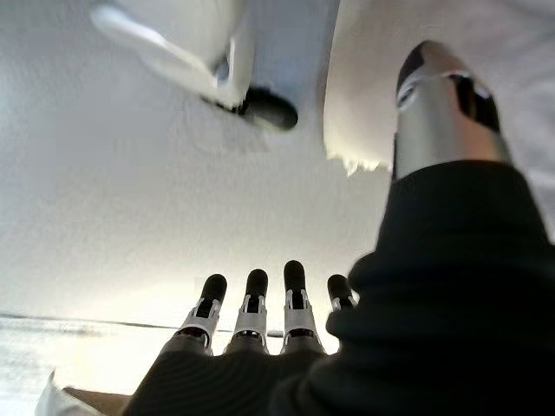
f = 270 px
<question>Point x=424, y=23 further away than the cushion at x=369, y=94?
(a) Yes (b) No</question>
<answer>(b) No</answer>
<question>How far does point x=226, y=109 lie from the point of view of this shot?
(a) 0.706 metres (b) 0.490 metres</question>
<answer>(b) 0.490 metres</answer>
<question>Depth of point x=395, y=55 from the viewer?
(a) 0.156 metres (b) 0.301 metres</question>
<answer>(b) 0.301 metres</answer>
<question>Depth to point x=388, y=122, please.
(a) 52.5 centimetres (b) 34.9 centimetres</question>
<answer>(b) 34.9 centimetres</answer>
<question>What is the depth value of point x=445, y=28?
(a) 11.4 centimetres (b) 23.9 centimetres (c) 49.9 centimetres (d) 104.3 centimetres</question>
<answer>(b) 23.9 centimetres</answer>
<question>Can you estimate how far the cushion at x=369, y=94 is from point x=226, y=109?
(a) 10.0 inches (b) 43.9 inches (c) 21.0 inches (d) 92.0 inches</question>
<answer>(a) 10.0 inches</answer>
